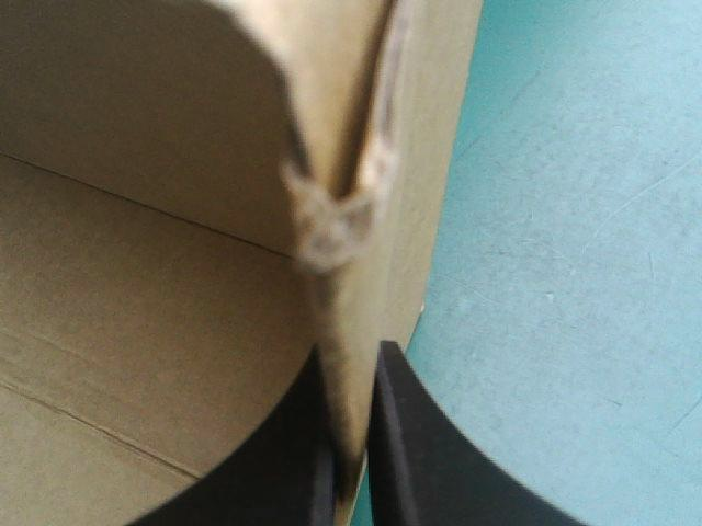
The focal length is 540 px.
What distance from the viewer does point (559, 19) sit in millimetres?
315

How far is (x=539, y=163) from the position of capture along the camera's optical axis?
0.272m

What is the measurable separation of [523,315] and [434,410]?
0.161 metres

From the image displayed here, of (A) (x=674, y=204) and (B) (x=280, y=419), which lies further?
(A) (x=674, y=204)

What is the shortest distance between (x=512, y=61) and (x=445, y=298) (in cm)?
14.7

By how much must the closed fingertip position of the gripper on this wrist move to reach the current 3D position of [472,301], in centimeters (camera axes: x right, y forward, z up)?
(5.3, 12.0, 0.3)

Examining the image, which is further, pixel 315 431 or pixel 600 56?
pixel 600 56

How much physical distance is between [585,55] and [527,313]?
0.516 feet

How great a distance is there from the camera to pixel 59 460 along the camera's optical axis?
0.646 feet

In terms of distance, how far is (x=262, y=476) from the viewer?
0.228ft

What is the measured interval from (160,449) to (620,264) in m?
0.205

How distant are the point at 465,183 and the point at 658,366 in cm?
11.5

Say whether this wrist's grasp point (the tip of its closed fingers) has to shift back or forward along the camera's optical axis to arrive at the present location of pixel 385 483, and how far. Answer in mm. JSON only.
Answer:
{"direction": "back", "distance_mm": 45}

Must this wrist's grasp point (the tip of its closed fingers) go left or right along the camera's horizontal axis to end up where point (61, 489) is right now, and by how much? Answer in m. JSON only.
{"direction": "left", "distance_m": 0.104}

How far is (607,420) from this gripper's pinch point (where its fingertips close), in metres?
0.142

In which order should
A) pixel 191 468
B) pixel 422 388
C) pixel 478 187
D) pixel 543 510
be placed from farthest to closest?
pixel 478 187
pixel 191 468
pixel 422 388
pixel 543 510

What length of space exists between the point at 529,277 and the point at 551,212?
0.120 feet

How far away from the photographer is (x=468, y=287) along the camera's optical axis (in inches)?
9.68

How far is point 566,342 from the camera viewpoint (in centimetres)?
23.0

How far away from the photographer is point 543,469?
20.9 centimetres

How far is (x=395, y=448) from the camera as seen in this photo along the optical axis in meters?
0.077

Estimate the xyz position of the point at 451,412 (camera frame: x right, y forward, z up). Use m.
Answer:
(0.042, 0.222, -0.072)

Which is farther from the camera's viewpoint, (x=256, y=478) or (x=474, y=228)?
(x=474, y=228)

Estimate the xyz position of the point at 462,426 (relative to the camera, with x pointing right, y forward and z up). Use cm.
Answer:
(4.5, 22.0, -7.6)

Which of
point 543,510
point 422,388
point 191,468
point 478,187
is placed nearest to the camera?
point 543,510

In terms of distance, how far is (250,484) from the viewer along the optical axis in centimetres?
6.7

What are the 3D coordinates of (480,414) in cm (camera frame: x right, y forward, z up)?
(5.3, 22.1, -7.2)
